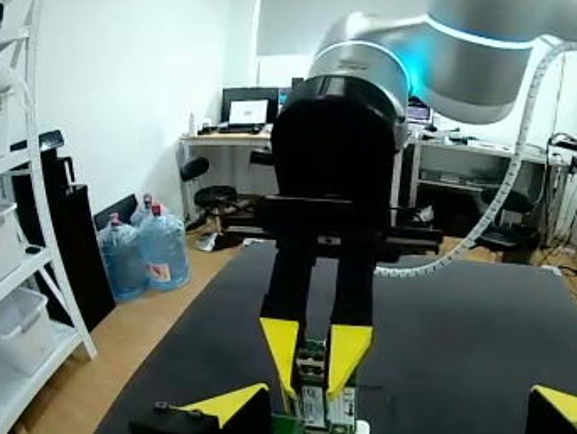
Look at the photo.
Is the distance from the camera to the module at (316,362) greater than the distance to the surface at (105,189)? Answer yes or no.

no

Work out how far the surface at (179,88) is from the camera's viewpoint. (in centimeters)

From the lens, the surface at (179,88) is about 267.1 centimeters away.

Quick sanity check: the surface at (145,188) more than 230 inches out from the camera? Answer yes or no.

no

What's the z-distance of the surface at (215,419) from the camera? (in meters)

From the lens, the surface at (215,419) is about 0.076 meters away.

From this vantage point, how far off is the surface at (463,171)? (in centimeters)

The depth of the surface at (463,171) is 261.4 centimeters.

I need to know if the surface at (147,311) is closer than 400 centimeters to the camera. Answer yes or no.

yes

